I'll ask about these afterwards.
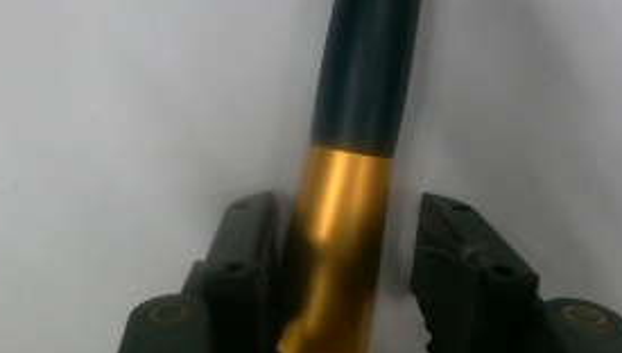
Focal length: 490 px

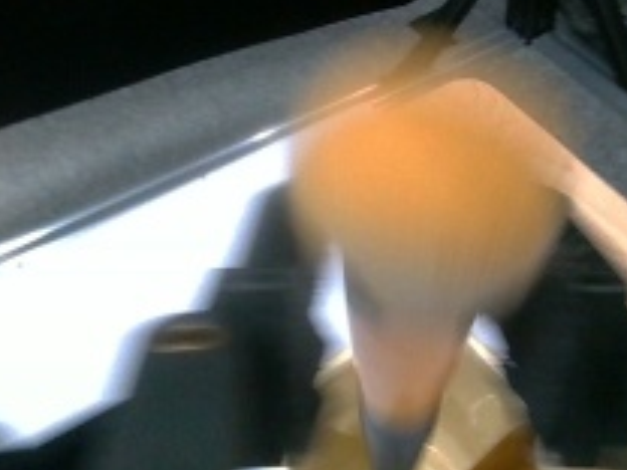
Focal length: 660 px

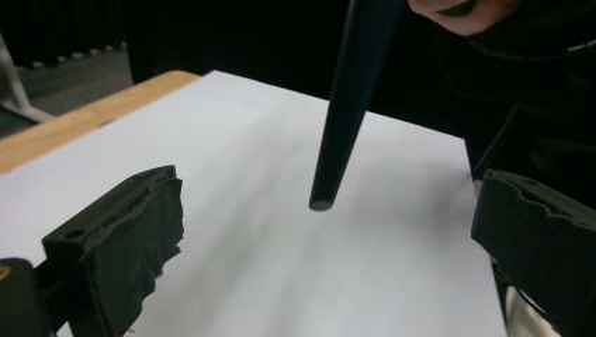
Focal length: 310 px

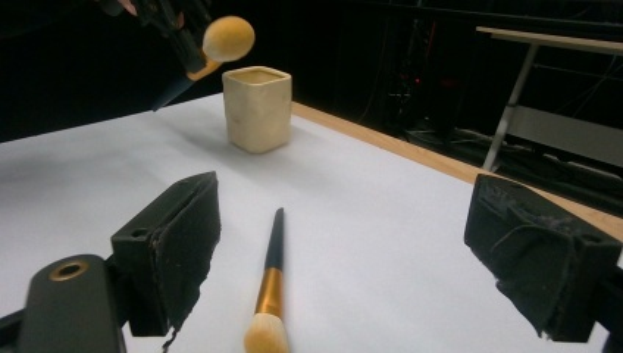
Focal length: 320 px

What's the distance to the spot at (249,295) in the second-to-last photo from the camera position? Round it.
10 inches.
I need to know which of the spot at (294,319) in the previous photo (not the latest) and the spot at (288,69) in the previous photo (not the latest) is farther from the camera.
The spot at (288,69) in the previous photo (not the latest).
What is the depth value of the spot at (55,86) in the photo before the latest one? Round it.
70 inches.
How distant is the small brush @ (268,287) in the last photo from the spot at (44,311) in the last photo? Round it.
9 inches.
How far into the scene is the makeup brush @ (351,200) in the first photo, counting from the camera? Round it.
3 inches.
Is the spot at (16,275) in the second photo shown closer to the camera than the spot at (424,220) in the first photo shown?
No.
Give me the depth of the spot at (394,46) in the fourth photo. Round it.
59 inches.
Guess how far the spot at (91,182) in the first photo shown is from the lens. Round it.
4 inches.
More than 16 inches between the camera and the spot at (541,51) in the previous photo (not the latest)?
No.
